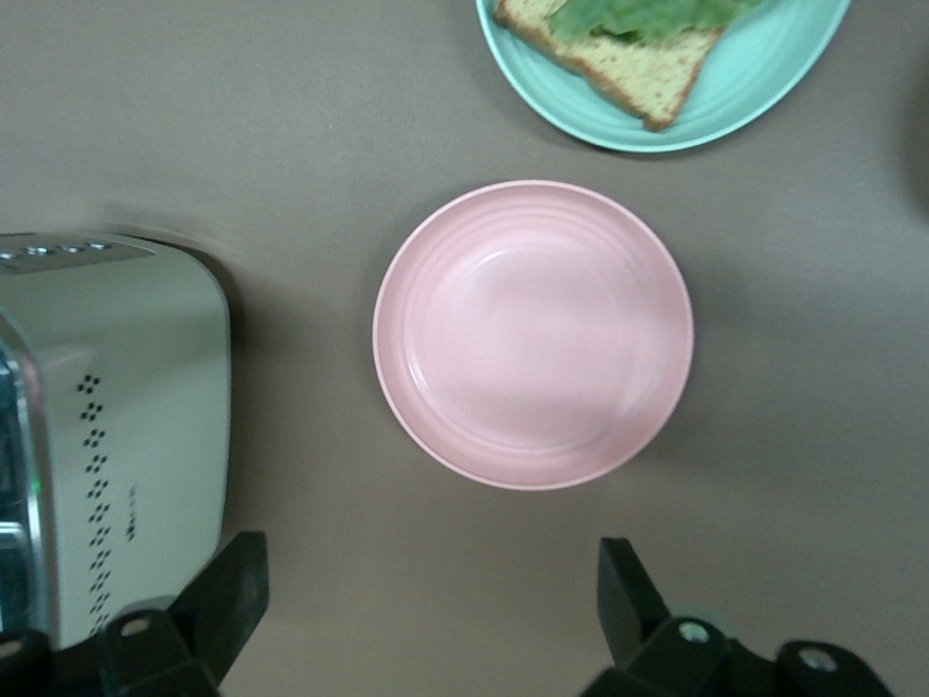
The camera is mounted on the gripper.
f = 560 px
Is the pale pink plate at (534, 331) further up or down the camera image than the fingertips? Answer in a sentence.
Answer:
In the camera image, the pale pink plate at (534, 331) appears further up.
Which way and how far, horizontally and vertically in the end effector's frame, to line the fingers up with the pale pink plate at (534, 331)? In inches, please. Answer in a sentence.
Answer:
Go 2.1 inches right and 2.3 inches up.
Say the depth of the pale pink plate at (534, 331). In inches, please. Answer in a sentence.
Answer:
The depth is 14.6 inches.
